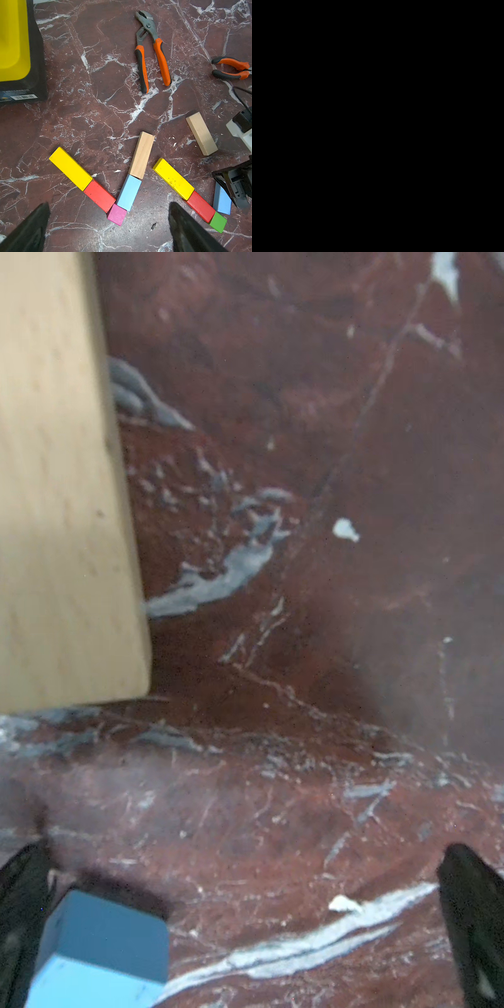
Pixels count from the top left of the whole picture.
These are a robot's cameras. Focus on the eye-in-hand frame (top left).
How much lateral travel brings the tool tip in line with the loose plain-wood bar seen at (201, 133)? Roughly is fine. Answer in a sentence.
It's 8 inches to the right.
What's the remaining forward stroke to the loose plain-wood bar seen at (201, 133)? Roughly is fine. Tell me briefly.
Something like 9 inches.
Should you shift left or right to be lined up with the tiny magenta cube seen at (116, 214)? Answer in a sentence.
For the tiny magenta cube seen at (116, 214), it's right.
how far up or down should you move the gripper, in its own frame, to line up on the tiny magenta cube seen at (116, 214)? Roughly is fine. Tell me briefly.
Around 7 inches down, I think.
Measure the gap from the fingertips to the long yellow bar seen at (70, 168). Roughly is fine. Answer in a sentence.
The long yellow bar seen at (70, 168) is 8 inches away.
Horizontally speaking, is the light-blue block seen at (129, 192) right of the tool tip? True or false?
True.
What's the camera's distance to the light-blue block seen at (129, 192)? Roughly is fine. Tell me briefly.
Depth: 11 inches.
